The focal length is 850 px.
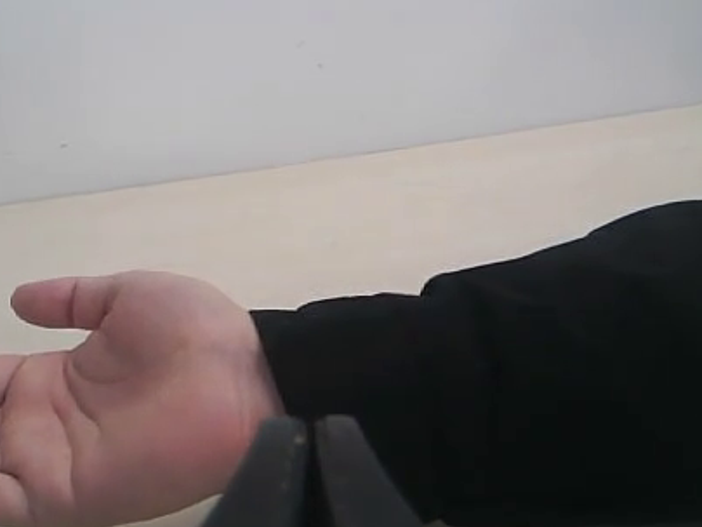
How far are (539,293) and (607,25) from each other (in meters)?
0.51

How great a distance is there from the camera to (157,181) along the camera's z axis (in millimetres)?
689

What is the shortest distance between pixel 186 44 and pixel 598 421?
0.47 m

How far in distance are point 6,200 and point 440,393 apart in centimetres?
50.6

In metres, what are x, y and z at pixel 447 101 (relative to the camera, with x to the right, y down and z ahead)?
(0.080, -0.135, 0.715)

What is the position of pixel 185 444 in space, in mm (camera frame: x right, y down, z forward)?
(-52, 57, 270)

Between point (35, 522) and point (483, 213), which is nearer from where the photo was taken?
point (35, 522)

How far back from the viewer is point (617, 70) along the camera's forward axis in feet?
2.45

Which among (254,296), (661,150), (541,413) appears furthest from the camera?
(661,150)

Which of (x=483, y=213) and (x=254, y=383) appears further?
(x=483, y=213)

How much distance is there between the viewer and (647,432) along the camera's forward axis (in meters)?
0.26

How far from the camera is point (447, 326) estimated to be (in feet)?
0.92

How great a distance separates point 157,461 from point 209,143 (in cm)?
44.6

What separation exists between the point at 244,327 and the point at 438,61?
45.4cm

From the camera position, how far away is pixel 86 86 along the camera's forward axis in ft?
2.08

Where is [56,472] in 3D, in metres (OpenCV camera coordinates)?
(-0.096, 0.068, 0.279)

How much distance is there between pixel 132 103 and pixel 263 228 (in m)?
0.15

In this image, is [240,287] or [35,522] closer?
[35,522]

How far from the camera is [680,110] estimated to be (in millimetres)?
774

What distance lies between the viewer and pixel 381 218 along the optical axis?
0.61 metres

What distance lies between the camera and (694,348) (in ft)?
0.85

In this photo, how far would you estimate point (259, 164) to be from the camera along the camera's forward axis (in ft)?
2.31

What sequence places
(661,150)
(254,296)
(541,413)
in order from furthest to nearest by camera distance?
(661,150)
(254,296)
(541,413)
